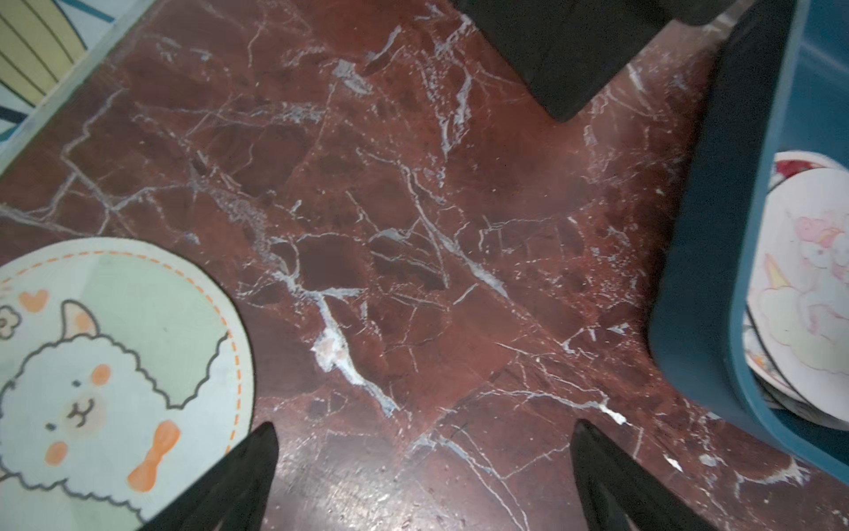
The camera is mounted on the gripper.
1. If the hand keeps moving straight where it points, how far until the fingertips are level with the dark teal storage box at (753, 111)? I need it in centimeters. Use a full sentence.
Looking down the gripper's axis, the fingertips are behind the dark teal storage box at (753, 111) by 14.6 centimeters.
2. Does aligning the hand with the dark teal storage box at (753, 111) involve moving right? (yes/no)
Yes.
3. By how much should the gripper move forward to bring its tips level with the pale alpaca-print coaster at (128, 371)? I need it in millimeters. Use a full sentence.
In the pointing direction, the distance still to close between the jaws and the pale alpaca-print coaster at (128, 371) is 65 millimeters.
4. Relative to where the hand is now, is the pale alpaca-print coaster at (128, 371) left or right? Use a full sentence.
Relative to the end effector, the pale alpaca-print coaster at (128, 371) falls on the left.
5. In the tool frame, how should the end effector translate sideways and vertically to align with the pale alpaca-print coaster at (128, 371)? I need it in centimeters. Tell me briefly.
The gripper should go 17.1 centimeters left and 4.1 centimeters down.
